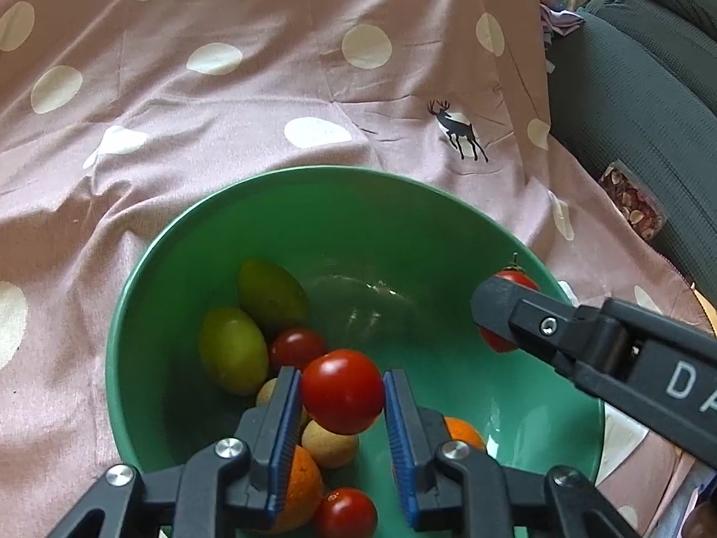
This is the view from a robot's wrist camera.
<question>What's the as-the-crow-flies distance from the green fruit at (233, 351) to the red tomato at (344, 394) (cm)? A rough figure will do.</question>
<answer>7 cm</answer>
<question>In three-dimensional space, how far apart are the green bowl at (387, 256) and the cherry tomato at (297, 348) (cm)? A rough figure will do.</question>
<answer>8 cm</answer>
